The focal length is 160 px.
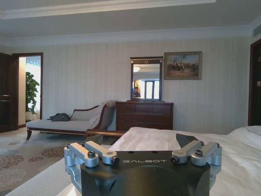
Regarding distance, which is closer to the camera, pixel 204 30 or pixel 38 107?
pixel 204 30

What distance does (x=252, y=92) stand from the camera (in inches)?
117.49

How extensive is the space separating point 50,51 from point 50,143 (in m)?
2.179

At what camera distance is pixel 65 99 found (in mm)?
3785

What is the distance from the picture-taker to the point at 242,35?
3.154m

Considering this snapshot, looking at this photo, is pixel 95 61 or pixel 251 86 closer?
pixel 251 86

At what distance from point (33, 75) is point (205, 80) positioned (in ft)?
13.469

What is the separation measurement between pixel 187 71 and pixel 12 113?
419.1 cm

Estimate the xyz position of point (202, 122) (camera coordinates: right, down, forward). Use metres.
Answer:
(1.463, 0.473, 3.294)

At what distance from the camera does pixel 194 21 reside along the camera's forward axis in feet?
9.803

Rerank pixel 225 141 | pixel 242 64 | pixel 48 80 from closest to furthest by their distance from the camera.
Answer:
pixel 225 141 < pixel 242 64 < pixel 48 80

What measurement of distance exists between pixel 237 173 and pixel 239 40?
3.307 metres

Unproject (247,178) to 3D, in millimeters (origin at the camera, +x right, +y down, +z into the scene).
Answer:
(508, 344, 699)

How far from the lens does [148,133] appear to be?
147.0cm

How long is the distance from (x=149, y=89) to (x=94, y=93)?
4.127 feet

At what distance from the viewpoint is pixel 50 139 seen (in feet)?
10.593

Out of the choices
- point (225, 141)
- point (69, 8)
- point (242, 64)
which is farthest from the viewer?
point (242, 64)

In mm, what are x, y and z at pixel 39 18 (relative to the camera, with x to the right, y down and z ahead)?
(-1684, -1499, 2945)

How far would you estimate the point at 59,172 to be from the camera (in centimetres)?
106.6

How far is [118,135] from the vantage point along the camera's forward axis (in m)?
1.732

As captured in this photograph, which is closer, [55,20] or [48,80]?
[55,20]

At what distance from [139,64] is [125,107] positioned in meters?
1.021

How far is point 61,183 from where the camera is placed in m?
0.942
